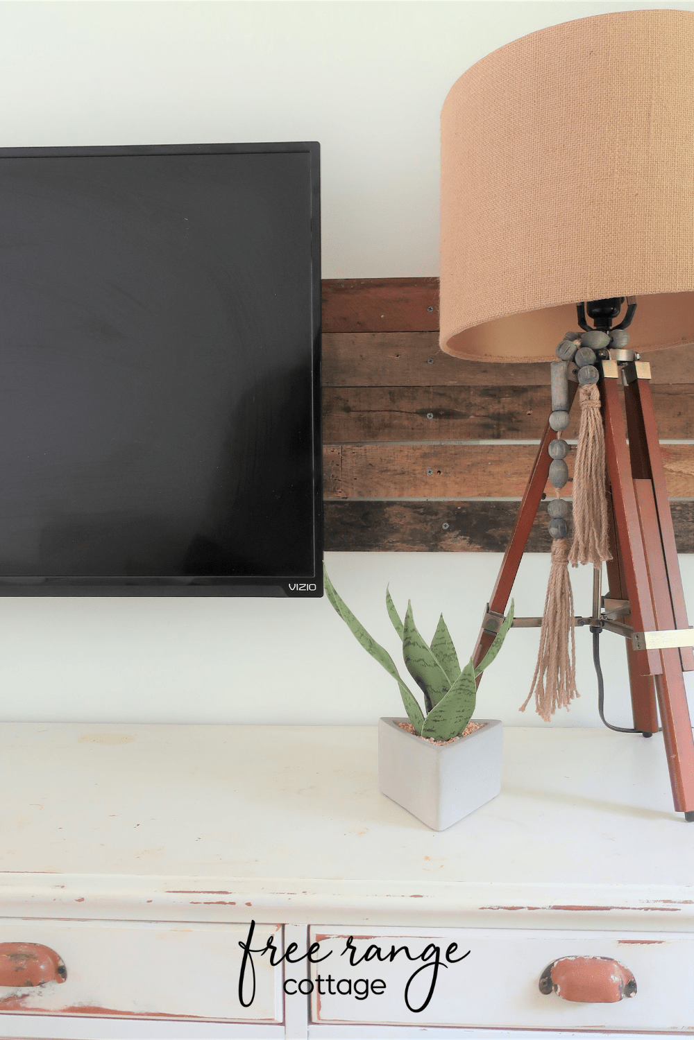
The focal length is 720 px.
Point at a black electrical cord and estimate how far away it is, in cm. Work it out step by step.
Location: (602, 686)
Endpoints: (590, 626), (623, 732)
Apparent size = sqrt((623 - 590)^2 + (732 - 626)^2) = 111 px
Physical size ≈ 10.5 cm
Distance = focal length * physical size / apparent size = 720 * 10.5 / 111 = 68.1 cm
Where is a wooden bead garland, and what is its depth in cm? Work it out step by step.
Location: (558, 584)
Endpoints: (548, 719), (570, 332)
Apparent size = sqrt((570 - 548)^2 + (719 - 332)^2) = 388 px
Physical size ≈ 33.9 cm
Distance = focal length * physical size / apparent size = 720 * 33.9 / 388 = 62.9 cm
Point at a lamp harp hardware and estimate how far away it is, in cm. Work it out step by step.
Location: (606, 313)
Endpoints: (577, 316), (635, 309)
Apparent size = sqrt((635 - 577)^2 + (316 - 309)^2) = 58 px
Physical size ≈ 5.2 cm
Distance = focal length * physical size / apparent size = 720 * 5.2 / 58 = 64.6 cm
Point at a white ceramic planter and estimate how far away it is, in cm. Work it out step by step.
Location: (440, 772)
Endpoints: (379, 771), (500, 772)
Apparent size = sqrt((500 - 379)^2 + (772 - 771)^2) = 121 px
Physical size ≈ 9.8 cm
Distance = focal length * physical size / apparent size = 720 * 9.8 / 121 = 58.3 cm
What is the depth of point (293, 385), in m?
0.73
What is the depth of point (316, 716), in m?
0.83
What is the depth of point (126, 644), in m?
0.84
